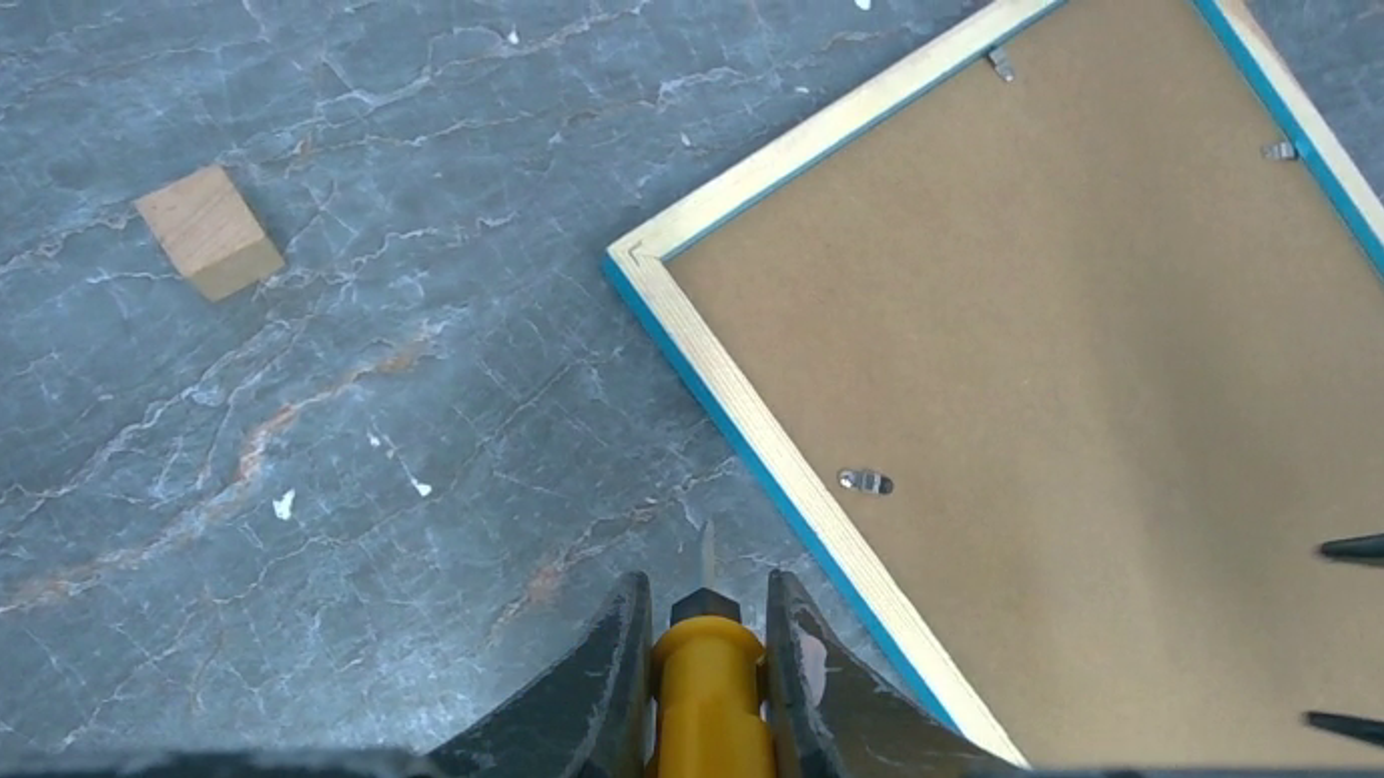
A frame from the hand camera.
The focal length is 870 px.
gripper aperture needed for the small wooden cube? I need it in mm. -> approx. 29 mm
